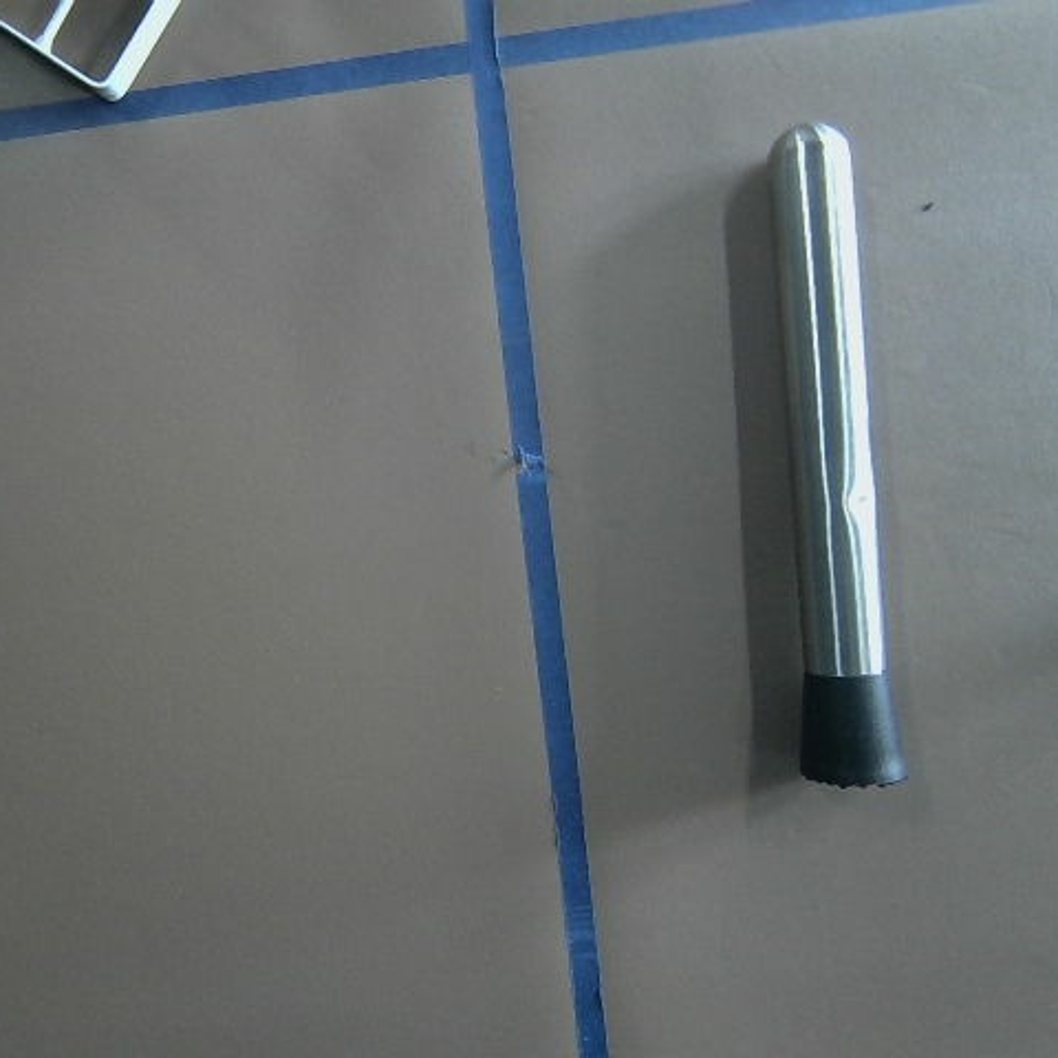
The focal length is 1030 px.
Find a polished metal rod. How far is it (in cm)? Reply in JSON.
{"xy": [851, 726], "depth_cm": 32.5}
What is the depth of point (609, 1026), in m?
0.361
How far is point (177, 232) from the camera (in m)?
0.344
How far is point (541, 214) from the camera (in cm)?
33.8
